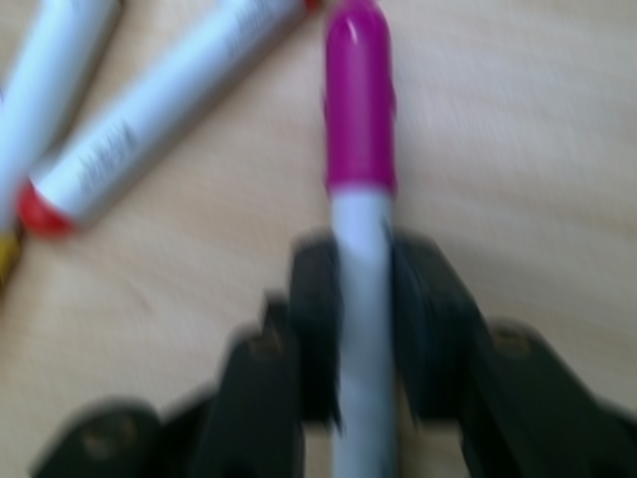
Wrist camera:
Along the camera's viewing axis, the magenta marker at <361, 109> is 0.085 metres out.
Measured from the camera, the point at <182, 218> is 0.119 metres away.
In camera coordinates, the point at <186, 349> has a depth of 0.115 metres.
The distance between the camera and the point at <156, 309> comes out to 0.117 metres.
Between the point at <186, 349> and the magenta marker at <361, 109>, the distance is 0.075 metres.
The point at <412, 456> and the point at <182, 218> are 0.085 metres apart.
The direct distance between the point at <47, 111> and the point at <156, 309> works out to 0.058 metres.
